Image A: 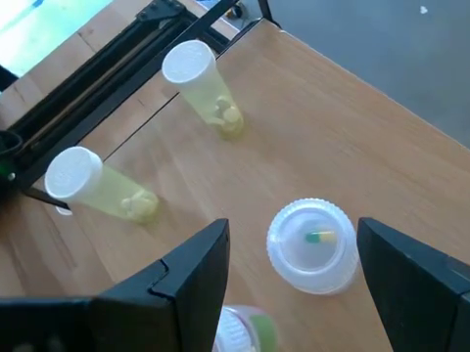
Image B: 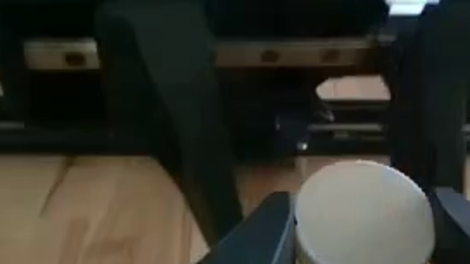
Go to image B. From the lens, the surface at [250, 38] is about 6.6 inches away.
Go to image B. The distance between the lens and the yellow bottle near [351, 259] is 3.6 inches.
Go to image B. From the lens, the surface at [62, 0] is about 6.0 inches away.
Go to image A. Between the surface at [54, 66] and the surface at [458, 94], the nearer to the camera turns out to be the surface at [54, 66].
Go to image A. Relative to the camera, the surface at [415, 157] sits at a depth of 6.5 inches.
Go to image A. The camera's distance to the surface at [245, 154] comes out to 7.9 inches.
